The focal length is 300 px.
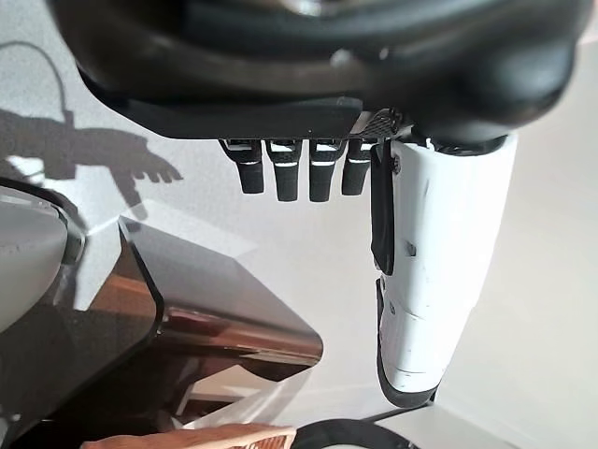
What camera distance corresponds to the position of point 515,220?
123.8cm

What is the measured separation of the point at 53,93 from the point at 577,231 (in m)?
1.56

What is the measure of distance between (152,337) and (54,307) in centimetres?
33.5

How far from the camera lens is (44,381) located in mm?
492

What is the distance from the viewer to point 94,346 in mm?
537

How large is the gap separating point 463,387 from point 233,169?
1.49 meters

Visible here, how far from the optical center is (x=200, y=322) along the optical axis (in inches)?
13.05

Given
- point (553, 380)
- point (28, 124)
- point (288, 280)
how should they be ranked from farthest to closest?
point (553, 380)
point (288, 280)
point (28, 124)

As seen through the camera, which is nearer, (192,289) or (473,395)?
(192,289)

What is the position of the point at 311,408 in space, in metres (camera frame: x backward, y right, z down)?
(-1.012, 0.014, 0.624)

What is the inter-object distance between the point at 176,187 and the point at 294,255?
38.4 centimetres

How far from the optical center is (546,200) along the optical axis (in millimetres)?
1178

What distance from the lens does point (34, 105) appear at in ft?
1.48

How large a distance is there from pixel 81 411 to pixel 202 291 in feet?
0.60

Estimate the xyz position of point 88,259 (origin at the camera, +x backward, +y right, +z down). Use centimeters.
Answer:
(-52.0, -37.5, 6.7)

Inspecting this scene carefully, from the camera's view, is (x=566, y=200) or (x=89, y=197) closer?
(x=89, y=197)

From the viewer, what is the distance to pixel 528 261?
3.996ft

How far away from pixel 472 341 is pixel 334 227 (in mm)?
951

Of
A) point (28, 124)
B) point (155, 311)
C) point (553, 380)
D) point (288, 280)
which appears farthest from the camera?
point (553, 380)

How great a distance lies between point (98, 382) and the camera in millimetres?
326

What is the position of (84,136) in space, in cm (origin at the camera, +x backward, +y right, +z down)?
(-49.7, -36.6, -13.9)

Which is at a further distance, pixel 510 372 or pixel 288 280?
pixel 510 372

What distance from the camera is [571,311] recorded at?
3.759ft
